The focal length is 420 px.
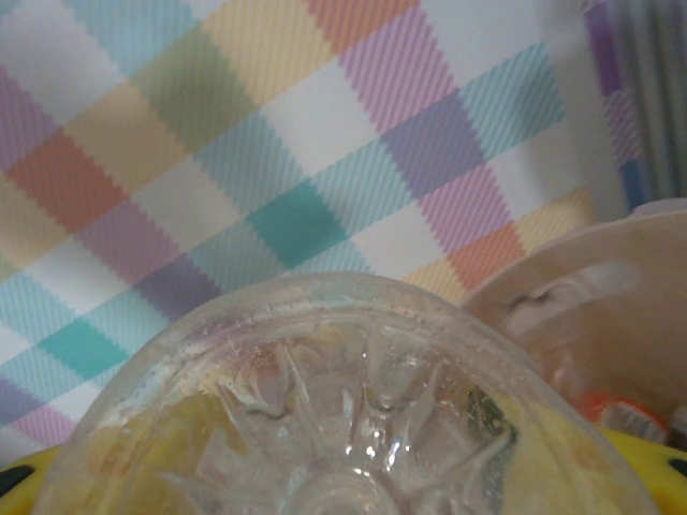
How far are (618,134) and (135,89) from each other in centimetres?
49.7

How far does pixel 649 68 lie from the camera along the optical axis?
39.2 cm

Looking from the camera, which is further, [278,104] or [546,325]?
[278,104]

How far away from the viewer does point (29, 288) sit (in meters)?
0.51

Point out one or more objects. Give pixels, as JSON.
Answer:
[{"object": "clear bottle", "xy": [344, 429]}]

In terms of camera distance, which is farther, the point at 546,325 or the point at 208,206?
the point at 208,206

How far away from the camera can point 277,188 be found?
0.46 meters

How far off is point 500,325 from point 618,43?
1.045ft

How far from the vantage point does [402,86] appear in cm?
40.9

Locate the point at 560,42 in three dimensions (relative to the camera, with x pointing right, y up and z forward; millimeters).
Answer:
(212, 206, 397)

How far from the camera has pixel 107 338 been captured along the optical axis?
559 mm

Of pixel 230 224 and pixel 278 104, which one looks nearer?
pixel 278 104

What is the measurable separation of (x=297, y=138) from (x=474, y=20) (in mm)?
198

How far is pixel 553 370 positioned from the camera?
0.30 m

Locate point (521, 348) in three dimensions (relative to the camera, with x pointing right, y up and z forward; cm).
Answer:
(12.5, -6.1, 28.7)

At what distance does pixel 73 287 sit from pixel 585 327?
541mm

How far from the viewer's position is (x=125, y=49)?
0.38 meters

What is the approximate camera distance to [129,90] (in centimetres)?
39.5
